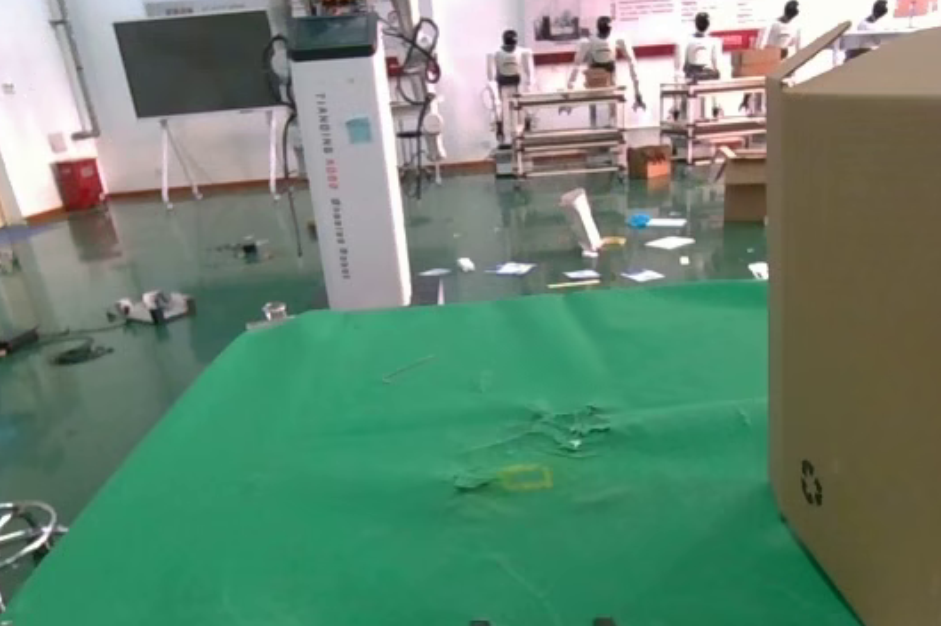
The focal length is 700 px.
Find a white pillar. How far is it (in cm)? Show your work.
Location: (349, 155)
Opposite edges: (306, 168), (396, 155)
Size in pixels = √((396 − 306)² + (168 − 155)²) = 91 px
Actual size ≈ 34.5 cm
Depth = focal length × actual size ÷ size in pixels = 700 × 34.5 ÷ 91 = 265.4 cm
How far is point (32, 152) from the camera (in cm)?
539.1
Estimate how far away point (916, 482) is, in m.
0.281
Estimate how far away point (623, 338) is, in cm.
73.4
